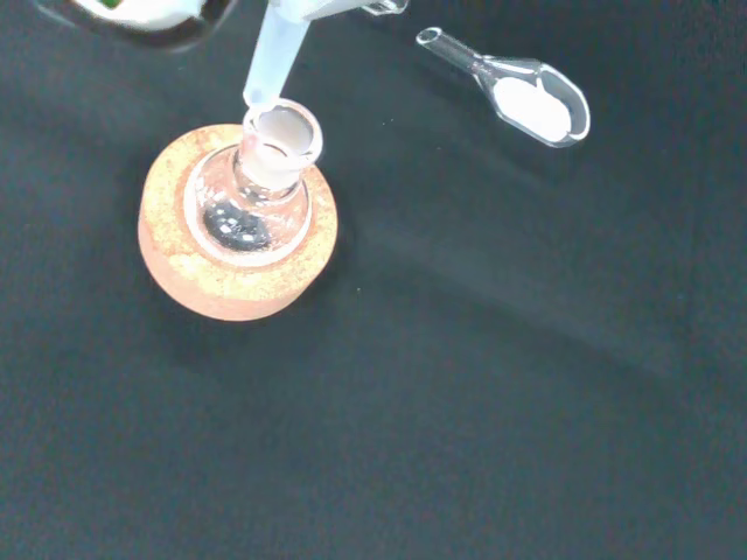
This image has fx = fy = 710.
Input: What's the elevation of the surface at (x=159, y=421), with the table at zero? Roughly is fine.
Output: approx. 0 centimeters
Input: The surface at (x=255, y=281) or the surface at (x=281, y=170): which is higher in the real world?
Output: the surface at (x=281, y=170)
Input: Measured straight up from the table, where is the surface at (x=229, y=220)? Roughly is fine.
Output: approx. 4 centimeters
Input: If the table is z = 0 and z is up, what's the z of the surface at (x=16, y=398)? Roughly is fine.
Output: approx. 0 centimeters
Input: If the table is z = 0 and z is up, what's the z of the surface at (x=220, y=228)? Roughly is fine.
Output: approx. 3 centimeters
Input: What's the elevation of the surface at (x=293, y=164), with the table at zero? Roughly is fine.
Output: approx. 8 centimeters
